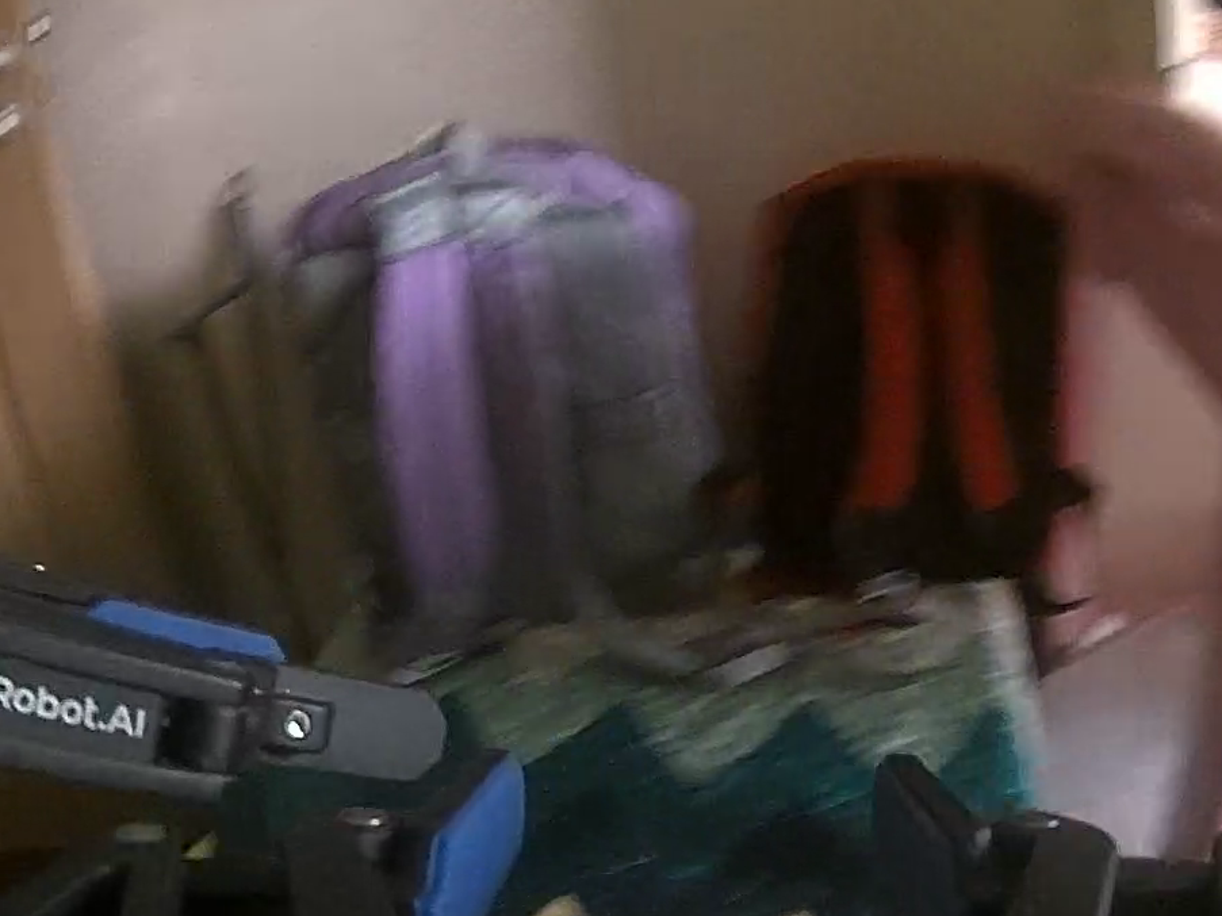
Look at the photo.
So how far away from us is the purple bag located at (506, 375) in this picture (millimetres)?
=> 701 millimetres
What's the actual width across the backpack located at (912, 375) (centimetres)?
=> 25.7 centimetres
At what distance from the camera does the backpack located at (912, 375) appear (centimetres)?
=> 79.3 centimetres
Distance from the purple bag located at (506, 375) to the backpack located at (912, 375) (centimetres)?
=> 32.1 centimetres
